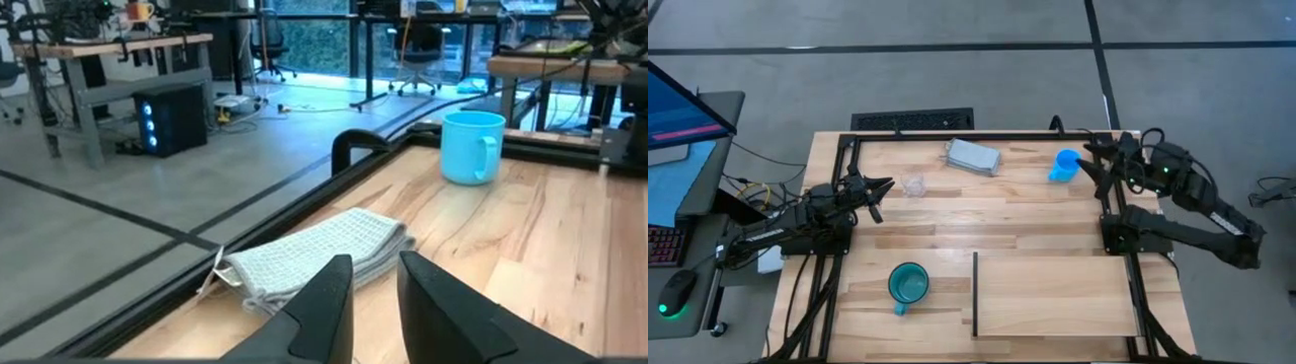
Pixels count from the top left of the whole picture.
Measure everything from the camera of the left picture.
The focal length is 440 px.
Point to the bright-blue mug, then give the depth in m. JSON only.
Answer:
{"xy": [474, 144], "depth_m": 0.594}

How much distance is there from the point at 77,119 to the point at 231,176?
1.28 meters

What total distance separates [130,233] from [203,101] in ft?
5.25

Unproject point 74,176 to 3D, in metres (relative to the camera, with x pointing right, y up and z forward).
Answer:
(-1.793, 0.038, 3.191)

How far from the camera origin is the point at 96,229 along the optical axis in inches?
94.74

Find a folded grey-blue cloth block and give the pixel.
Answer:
(315,258)

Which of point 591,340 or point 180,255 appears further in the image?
point 180,255

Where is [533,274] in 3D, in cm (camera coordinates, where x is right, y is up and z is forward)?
(20.4, -9.0, 42.0)

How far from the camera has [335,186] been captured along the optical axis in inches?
24.02

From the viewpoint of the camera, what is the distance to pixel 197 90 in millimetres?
3570

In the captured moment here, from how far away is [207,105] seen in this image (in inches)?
150.56

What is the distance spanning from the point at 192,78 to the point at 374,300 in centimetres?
365.2

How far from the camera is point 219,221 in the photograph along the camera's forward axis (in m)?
2.44

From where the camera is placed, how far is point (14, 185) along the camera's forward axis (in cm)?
305.6

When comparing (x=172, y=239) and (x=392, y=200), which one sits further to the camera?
(x=172, y=239)

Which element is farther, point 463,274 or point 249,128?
point 249,128

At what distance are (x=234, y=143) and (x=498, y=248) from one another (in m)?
3.46

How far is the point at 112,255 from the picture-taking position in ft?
7.00

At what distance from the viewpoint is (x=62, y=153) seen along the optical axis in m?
3.66
